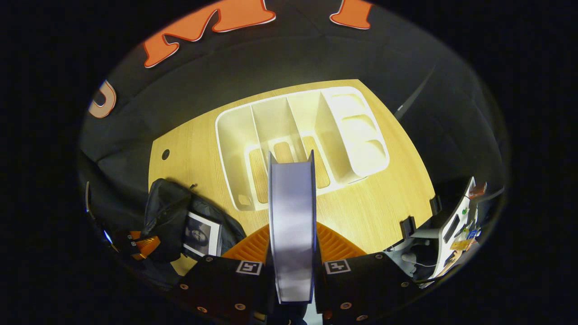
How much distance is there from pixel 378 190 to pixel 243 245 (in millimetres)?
419

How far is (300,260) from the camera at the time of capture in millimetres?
91

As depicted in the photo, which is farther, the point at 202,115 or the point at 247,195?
the point at 202,115

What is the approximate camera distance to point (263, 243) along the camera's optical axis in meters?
0.102

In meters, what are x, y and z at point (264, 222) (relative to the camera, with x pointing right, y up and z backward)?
(-0.074, -0.181, -0.380)

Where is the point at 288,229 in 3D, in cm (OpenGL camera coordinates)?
(-0.1, -5.4, -10.0)

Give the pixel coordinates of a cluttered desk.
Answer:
(456, 225)

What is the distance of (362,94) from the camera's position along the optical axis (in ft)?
1.665

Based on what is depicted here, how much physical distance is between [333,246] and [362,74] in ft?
2.402

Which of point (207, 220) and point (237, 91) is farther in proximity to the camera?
point (237, 91)

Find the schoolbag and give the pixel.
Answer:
(165, 210)

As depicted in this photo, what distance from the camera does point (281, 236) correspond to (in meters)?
0.099

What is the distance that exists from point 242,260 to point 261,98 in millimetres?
597

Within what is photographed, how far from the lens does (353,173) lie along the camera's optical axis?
0.886ft

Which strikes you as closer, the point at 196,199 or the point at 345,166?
the point at 345,166

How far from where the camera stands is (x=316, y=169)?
422 mm

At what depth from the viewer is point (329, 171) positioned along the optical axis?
1.349 ft

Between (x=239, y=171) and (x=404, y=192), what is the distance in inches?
20.77

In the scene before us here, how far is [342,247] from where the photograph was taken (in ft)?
0.289

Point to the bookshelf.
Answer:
[297,135]
